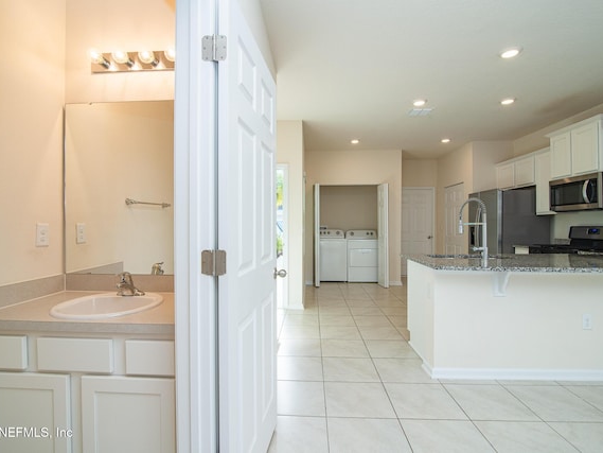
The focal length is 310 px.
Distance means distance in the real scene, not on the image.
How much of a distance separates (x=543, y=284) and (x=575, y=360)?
2.09ft

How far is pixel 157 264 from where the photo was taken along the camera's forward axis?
1.69 metres

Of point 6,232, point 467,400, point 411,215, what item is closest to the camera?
point 6,232

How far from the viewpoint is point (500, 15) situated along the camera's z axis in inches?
82.8

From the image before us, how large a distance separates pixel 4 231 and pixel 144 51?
45.7 inches

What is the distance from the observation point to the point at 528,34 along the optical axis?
2329 mm

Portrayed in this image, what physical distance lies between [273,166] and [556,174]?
3.81 m

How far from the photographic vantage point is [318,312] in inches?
165

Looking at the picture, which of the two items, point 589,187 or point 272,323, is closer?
point 272,323

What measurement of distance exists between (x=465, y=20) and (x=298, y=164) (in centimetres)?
245

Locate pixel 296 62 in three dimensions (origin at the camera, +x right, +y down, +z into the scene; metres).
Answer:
(-0.05, -1.43, 2.71)

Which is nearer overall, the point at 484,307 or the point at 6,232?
the point at 6,232

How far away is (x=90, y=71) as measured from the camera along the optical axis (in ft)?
5.64

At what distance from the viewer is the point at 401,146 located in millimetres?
5732

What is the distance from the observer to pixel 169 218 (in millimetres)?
1692

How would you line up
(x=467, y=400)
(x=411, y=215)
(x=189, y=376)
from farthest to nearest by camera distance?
(x=411, y=215) > (x=467, y=400) > (x=189, y=376)

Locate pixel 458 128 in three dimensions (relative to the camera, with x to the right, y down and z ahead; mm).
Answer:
(2331, -1451, 4677)

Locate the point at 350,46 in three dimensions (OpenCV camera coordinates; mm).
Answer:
(384, -1428, 2469)

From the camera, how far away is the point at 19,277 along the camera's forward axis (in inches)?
56.8

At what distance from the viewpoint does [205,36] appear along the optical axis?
1040 millimetres

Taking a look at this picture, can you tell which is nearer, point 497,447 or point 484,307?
point 497,447

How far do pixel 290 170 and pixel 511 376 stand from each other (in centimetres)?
316

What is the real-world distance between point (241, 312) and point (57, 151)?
1.40 metres
